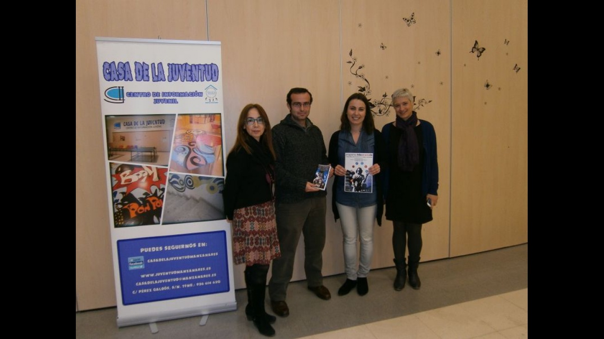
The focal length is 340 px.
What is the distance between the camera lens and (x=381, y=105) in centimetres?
355

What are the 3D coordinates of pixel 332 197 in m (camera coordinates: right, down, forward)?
(0.28, 0.25, 3.08)

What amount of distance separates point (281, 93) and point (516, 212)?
3.32m

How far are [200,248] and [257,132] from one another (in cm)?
101

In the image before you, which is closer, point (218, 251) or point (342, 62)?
point (218, 251)

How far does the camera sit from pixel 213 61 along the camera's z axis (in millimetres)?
2580

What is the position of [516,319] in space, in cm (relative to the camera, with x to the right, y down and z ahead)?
(164, 115, 261)

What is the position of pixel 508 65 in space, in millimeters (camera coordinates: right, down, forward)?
(2441, -1230, 4039)

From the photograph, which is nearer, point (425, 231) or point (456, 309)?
point (456, 309)

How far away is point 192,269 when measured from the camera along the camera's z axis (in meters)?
2.64

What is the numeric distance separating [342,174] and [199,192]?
1.17 m

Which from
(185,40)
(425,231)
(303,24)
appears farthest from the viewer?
(425,231)

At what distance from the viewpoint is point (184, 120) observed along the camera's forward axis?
2.56 metres

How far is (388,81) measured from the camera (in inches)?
139

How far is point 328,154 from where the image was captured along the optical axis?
304 centimetres

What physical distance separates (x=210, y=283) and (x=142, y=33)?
213cm

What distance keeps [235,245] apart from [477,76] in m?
3.29

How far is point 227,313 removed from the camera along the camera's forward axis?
2.77 meters

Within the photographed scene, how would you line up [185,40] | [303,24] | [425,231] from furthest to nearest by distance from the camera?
[425,231]
[303,24]
[185,40]

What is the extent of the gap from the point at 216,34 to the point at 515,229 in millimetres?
4152

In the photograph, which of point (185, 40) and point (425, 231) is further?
point (425, 231)

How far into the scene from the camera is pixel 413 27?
3.58 m

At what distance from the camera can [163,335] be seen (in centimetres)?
251
